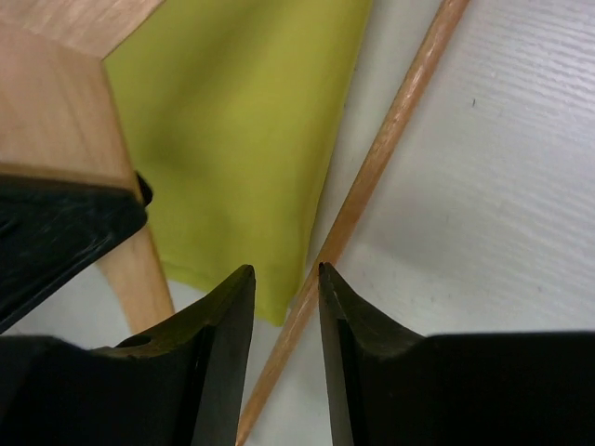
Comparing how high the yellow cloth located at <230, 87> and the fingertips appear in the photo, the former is higher.
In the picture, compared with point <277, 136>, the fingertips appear lower.
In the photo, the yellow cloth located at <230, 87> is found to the left of the gripper.
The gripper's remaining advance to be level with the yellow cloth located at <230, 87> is 79 mm.
